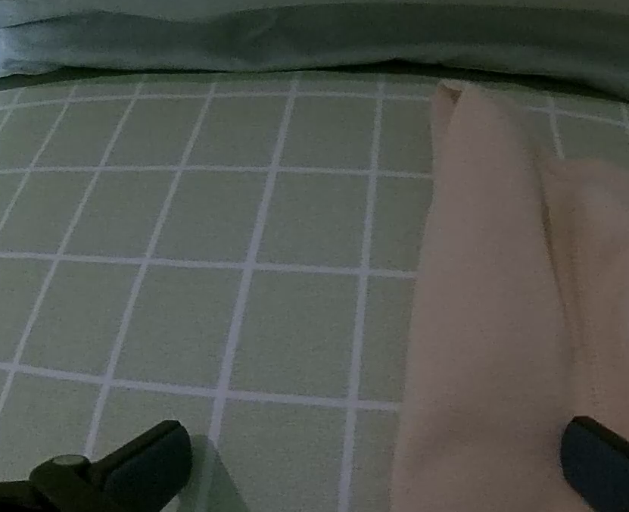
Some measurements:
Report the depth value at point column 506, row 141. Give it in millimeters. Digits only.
203
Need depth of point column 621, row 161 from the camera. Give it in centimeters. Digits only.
21.3
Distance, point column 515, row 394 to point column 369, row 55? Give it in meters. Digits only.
0.176
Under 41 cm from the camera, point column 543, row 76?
Yes.
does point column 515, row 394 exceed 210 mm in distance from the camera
No.
